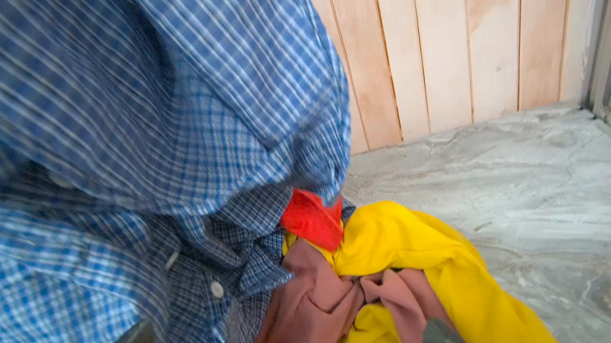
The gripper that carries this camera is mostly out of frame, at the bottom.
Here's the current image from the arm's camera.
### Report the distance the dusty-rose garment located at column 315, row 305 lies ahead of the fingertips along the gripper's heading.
12.0 centimetres

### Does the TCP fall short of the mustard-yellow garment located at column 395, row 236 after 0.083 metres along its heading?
Yes

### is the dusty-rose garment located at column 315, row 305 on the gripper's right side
Yes

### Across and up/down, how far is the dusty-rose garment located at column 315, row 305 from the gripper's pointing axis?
Right by 2.9 centimetres, down by 13.3 centimetres

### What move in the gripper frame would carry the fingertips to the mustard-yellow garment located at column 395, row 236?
Right by 10.7 centimetres, down by 8.2 centimetres, forward by 15.2 centimetres

